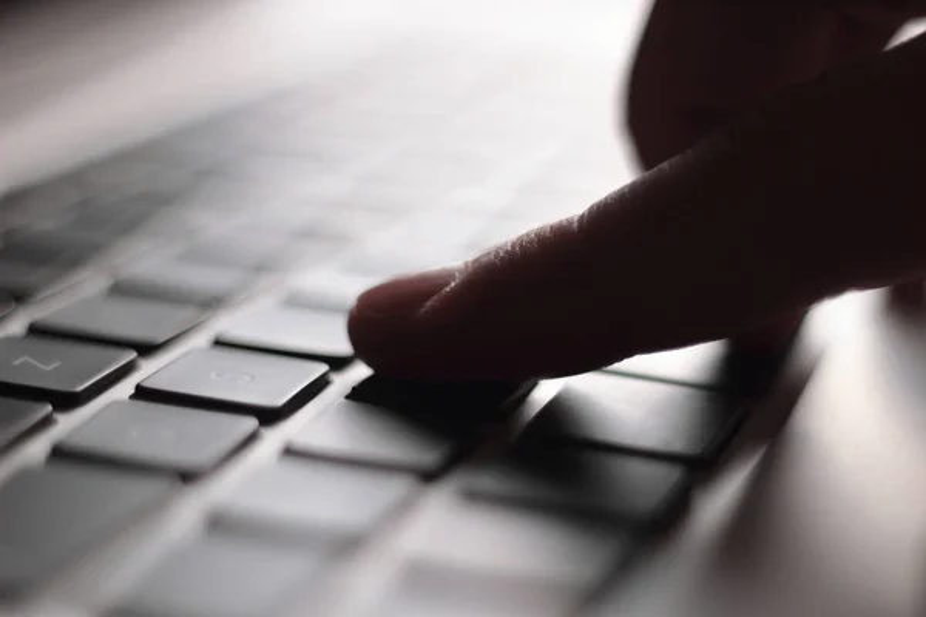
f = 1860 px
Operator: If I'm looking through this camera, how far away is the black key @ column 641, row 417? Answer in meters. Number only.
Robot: 0.14
